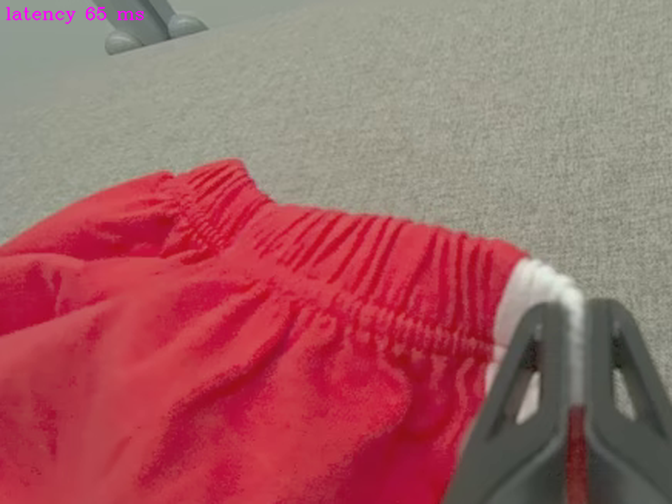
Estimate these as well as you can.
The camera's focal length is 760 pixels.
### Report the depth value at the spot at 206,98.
13.7 inches

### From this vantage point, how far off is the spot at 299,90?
12.4 inches

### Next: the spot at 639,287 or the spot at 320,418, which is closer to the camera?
the spot at 320,418

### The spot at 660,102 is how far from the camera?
8.5 inches

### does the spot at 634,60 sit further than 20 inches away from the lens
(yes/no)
no

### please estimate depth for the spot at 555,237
7.8 inches

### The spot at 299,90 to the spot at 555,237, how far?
5.9 inches

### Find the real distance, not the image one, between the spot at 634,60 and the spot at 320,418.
6.8 inches

